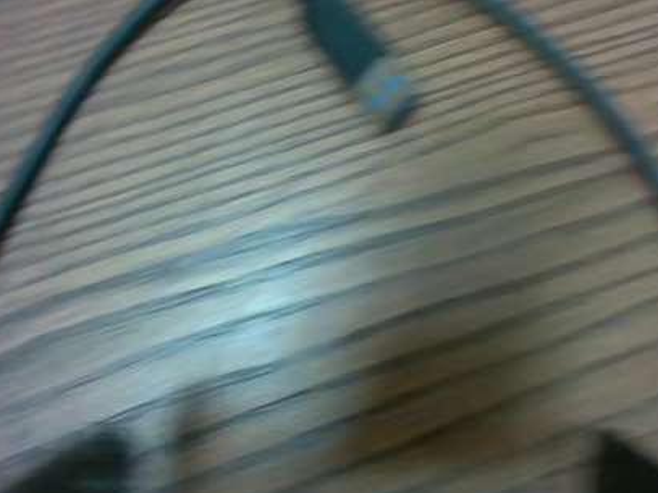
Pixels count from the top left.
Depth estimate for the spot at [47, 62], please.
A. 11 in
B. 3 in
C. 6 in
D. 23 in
C.
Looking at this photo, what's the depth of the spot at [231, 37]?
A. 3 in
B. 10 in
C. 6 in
C.
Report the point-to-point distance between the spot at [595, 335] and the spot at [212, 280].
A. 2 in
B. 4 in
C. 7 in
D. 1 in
B.
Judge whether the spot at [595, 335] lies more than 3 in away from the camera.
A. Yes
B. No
A.
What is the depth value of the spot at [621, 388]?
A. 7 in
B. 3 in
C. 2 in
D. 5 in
D.
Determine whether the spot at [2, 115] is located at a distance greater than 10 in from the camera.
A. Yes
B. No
B.
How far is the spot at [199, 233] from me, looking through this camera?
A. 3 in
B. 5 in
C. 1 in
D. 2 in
B.
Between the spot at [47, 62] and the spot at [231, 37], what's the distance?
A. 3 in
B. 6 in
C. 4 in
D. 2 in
D.
